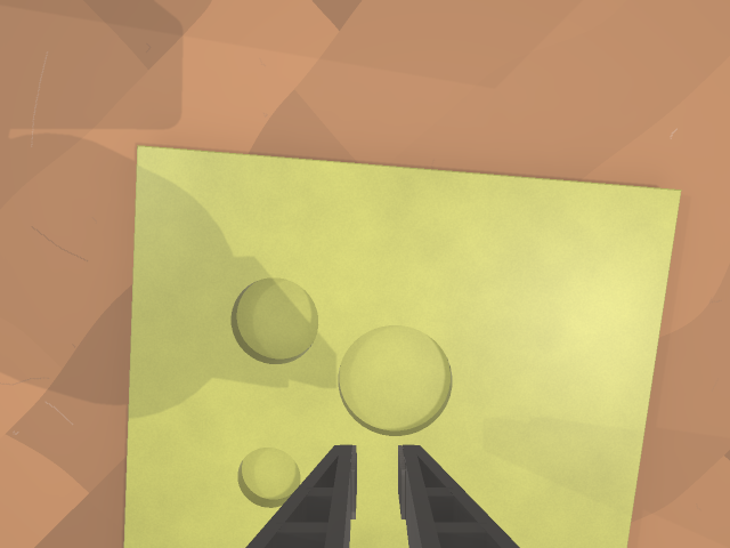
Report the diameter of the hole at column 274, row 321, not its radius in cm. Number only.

3.5

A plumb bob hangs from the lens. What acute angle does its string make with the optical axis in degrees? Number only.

6

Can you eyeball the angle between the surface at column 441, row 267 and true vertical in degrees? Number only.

90

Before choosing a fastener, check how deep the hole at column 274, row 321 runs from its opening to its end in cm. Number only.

0.8

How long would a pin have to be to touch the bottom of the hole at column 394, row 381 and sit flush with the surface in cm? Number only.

0.5

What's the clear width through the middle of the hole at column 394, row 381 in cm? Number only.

4.5

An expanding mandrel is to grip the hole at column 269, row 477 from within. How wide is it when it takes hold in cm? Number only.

2.6

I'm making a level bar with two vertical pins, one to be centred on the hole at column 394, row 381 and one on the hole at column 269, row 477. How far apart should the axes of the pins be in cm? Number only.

6.6

